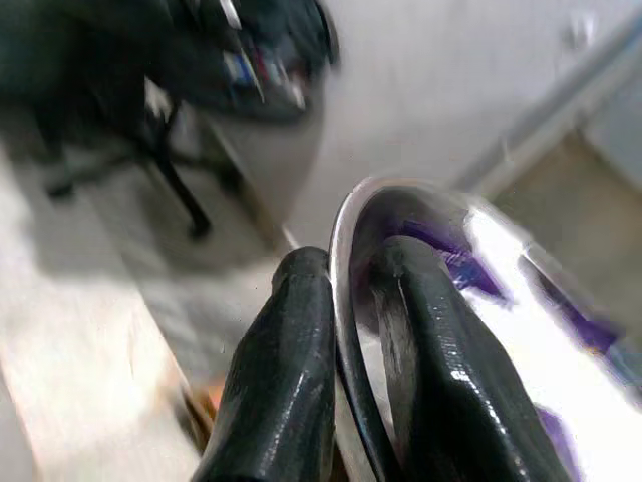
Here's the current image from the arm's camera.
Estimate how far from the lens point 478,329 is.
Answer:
Around 6 centimeters
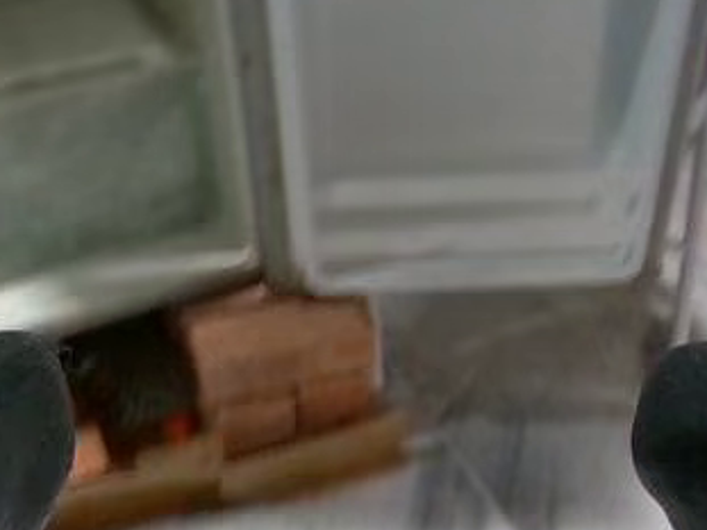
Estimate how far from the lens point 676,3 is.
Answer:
Around 84 centimeters
